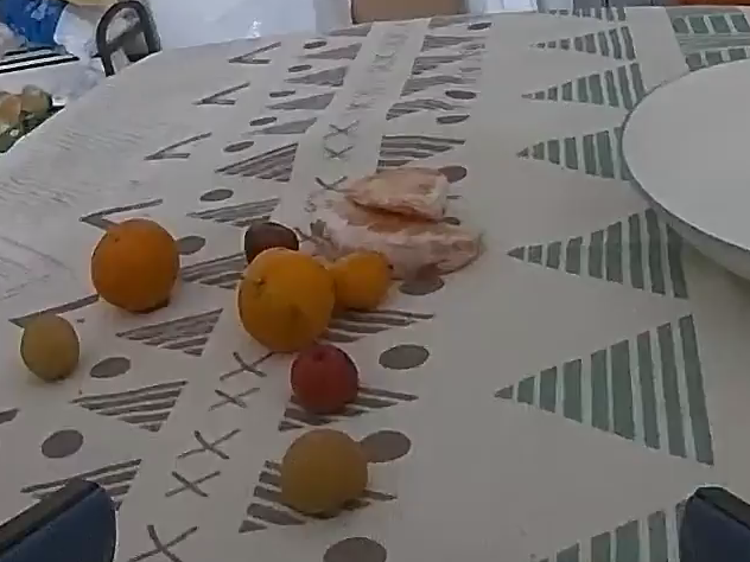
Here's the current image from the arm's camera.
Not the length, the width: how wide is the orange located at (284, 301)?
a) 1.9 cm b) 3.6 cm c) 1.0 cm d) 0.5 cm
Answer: b)
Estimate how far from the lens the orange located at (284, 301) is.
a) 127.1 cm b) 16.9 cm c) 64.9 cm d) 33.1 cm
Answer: d)
